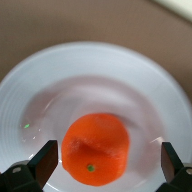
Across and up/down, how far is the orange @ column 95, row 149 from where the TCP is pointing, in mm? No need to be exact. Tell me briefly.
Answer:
I'd say 13 millimeters to the left and 5 millimeters up.
